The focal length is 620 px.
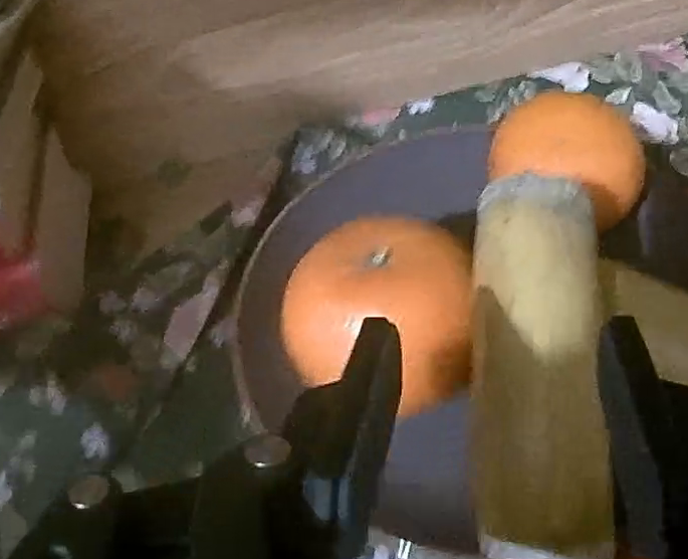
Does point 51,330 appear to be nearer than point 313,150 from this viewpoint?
Yes

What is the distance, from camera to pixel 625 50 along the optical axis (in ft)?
1.047

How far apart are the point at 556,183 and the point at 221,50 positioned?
19.2cm

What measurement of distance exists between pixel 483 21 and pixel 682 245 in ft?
0.547

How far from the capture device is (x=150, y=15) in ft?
0.881

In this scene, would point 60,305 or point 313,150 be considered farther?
point 313,150

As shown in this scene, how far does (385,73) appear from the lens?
32.1 cm

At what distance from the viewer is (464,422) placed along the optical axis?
0.671ft

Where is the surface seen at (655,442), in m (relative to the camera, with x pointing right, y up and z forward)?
(0.042, -0.025, 0.077)

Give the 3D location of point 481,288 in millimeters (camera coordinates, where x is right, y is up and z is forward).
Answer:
(38, -3, 169)

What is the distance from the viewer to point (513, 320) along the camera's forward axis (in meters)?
0.157

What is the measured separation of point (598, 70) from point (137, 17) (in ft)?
0.815

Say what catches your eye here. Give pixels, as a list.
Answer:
- dark plate (321,213)

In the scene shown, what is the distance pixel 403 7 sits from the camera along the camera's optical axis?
0.292m

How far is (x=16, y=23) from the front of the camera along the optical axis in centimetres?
22.1

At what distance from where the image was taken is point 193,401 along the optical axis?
0.756 feet

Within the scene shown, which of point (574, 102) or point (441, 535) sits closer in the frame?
point (441, 535)

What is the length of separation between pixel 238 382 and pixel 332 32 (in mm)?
183
